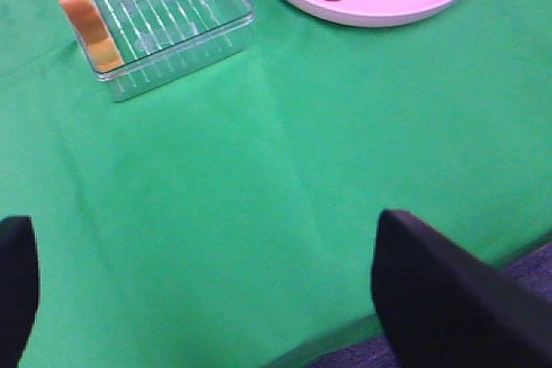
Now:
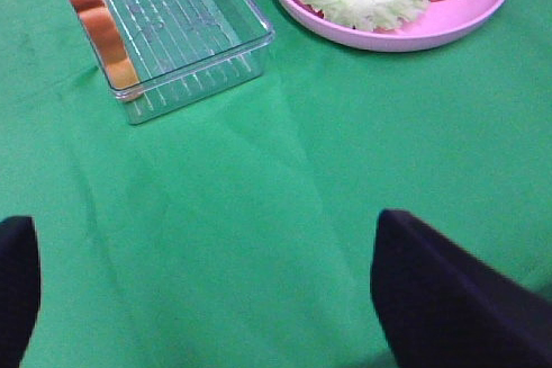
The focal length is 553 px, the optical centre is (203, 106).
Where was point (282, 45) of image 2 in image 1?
[263, 18]
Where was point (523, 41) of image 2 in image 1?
[497, 14]
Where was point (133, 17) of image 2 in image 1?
out of view
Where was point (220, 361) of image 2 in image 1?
[205, 331]
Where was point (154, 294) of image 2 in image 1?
[142, 270]
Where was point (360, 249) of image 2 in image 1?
[334, 224]
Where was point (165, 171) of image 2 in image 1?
[150, 149]
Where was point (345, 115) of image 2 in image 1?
[324, 92]
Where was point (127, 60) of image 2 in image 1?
[109, 38]
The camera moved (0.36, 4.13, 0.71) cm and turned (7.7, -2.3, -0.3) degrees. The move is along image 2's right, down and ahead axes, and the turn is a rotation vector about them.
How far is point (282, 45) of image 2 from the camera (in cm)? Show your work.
Match in image 1: (263, 18)
Lens distortion: small
Without the rotation = (263, 18) rotated by (-7.7, 2.3, 0.3) degrees = (285, 93)
Disparity in y = 93 - 45 = 48 px
Pixels from centre = 93 - 106 = -13 px
Depth = (focal length × move down - pixels from centre × move ahead) / disparity = (553 × 4.13 - (-13) × 0.71) / 48 = (2283.89 - (-9.23)) / 48 = 2293.12 / 48 = 47.8 cm
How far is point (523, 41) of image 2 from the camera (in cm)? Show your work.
Match in image 1: (497, 14)
Lens distortion: small
Without the rotation = (497, 14) rotated by (-7.7, 2.3, 0.3) degrees = (522, 90)
Disparity in y = 90 - 41 = 49 px
Pixels from centre = 90 - 106 = -16 px
Depth = (focal length × move down - pixels from centre × move ahead) / disparity = (553 × 4.13 - (-16) × 0.71) / 49 = (2283.89 - (-11.36)) / 49 = 2295.25 / 49 = 46.8 cm
